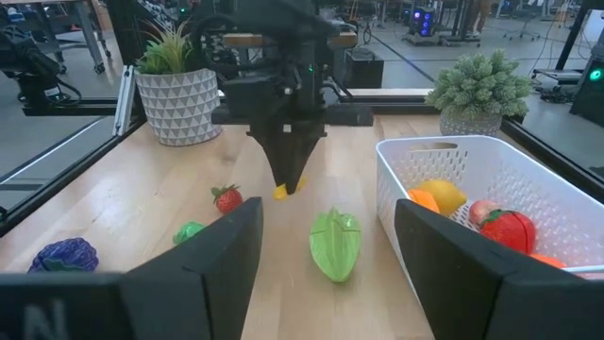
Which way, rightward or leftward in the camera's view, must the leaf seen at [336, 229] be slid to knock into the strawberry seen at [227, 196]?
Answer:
leftward
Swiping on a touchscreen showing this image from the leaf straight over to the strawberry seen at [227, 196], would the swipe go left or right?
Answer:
left
